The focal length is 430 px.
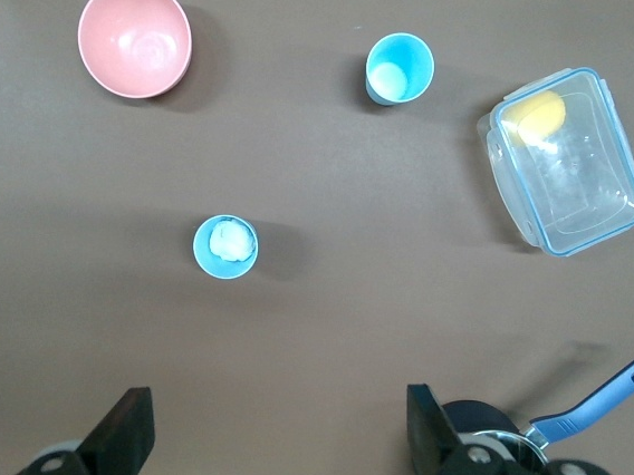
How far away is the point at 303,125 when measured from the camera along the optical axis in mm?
571

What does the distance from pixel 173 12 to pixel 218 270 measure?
319 mm

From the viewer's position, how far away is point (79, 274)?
59.1 centimetres

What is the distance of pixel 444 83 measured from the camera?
56.8 cm

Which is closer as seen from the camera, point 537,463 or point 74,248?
point 537,463

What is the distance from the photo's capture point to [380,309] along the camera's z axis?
1.988 feet

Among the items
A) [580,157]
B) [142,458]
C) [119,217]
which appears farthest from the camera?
[119,217]

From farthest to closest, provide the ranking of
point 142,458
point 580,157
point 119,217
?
point 119,217
point 580,157
point 142,458

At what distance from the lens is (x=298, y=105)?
0.57 m

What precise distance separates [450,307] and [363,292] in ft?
0.41

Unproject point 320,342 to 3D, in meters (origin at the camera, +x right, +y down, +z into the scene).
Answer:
(0.005, 0.149, 0.610)

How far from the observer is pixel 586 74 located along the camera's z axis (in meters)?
0.51

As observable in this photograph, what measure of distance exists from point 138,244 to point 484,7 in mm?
556

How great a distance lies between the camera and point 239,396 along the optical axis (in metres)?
0.62

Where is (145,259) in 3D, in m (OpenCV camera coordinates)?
(-0.236, 0.030, 0.590)

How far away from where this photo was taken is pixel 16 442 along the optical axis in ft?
2.03

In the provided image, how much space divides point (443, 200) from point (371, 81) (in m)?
0.19

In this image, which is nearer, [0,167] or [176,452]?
[0,167]

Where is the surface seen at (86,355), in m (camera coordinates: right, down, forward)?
(-0.328, 0.168, 0.606)

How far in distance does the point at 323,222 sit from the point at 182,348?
0.875 feet

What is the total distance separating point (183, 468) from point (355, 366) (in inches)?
11.71

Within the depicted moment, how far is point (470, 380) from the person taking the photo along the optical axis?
62.3 centimetres

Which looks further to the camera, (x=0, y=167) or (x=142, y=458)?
(x=0, y=167)
